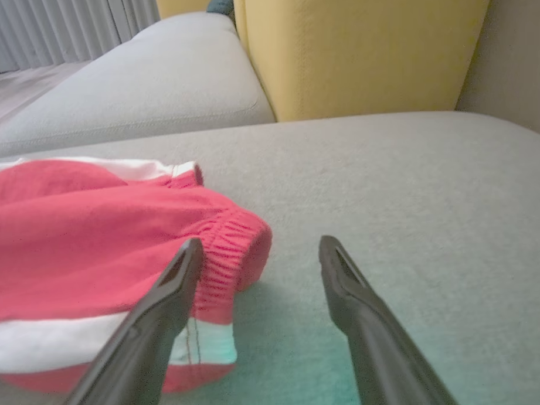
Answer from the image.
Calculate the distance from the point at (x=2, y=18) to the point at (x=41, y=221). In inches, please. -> 166.9in.
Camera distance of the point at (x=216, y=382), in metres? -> 0.121m.
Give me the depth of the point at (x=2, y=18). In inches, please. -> 111.3in.
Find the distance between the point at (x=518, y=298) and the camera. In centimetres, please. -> 14.9cm.
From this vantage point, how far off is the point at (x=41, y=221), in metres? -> 0.126m.
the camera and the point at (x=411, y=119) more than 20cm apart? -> Yes.
